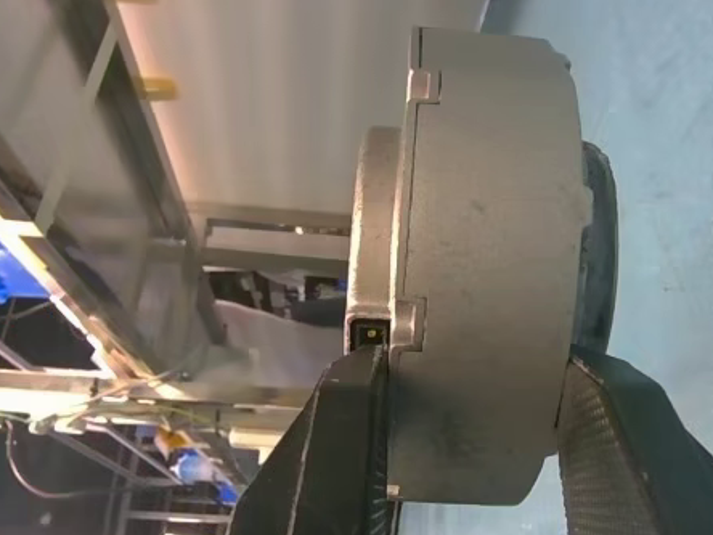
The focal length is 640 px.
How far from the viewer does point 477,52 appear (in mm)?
103

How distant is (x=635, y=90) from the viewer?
333 millimetres

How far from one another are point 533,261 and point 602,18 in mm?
368

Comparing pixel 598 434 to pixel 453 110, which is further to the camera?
pixel 453 110

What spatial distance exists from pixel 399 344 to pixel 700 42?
0.255m

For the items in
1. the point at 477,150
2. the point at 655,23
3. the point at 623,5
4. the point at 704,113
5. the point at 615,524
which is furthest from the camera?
the point at 623,5

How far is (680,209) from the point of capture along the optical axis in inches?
10.40

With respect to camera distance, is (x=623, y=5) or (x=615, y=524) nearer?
(x=615, y=524)

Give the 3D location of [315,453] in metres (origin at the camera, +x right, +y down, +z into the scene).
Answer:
(-0.004, 0.020, 0.069)

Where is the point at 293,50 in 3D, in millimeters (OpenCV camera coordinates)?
(-89, -313, 945)

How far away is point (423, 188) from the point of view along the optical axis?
90 mm

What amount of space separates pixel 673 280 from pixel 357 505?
0.782 feet

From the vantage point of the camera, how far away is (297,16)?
35.55 inches

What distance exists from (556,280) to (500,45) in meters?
0.043

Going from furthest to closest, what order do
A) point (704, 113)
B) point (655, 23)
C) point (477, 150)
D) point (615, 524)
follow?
point (655, 23), point (704, 113), point (477, 150), point (615, 524)

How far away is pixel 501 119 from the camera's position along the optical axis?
0.093 m

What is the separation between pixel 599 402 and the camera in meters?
0.074

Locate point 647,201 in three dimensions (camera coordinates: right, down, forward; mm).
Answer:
(138, -31, 295)

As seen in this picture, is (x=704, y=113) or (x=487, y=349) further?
(x=704, y=113)

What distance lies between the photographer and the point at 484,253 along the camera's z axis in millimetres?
87

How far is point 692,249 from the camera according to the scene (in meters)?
0.249

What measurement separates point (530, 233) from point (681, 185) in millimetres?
215

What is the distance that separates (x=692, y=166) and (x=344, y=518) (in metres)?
0.251
